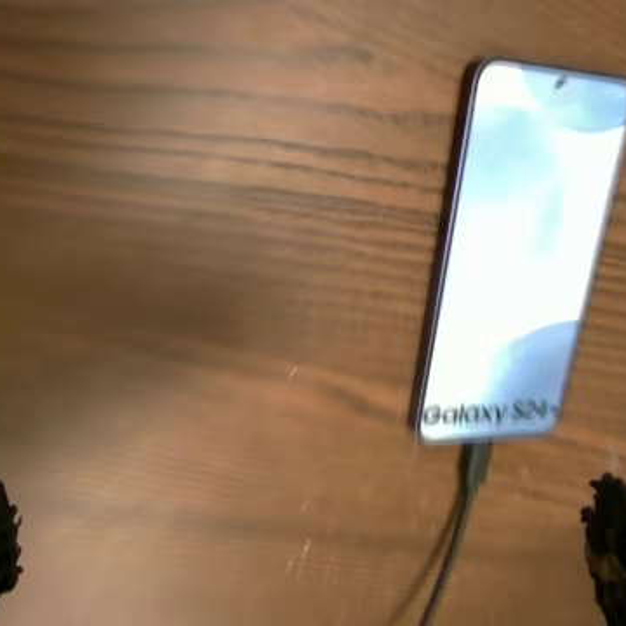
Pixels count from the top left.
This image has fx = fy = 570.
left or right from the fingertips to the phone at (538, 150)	right
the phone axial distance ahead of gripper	155 mm
